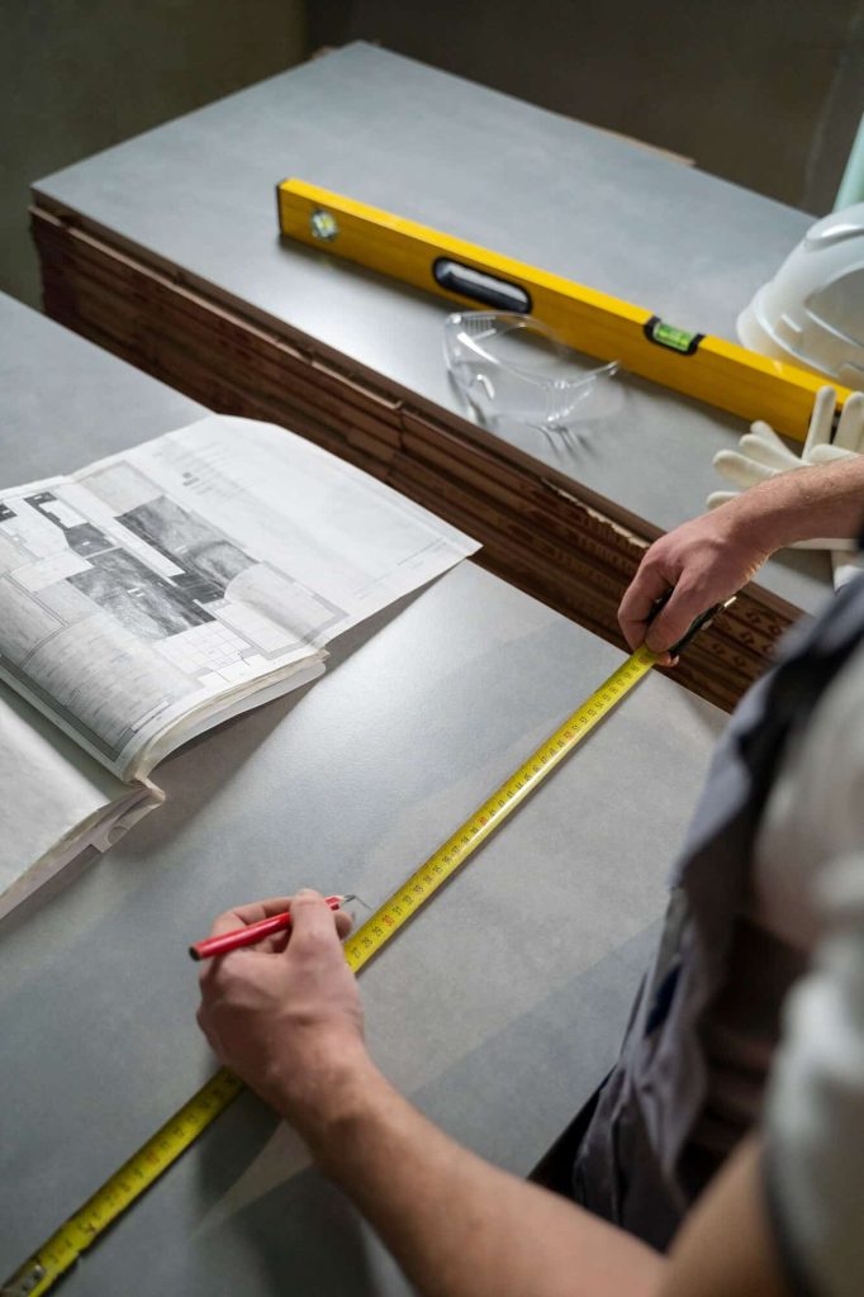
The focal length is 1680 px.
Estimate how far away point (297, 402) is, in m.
1.963
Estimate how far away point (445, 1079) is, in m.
1.270
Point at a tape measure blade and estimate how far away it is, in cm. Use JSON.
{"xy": [493, 812], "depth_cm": 141.2}
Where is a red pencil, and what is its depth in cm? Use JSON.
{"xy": [251, 932], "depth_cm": 127.2}
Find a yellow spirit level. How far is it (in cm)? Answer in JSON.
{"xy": [554, 308], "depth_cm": 190.1}
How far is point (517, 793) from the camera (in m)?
1.425
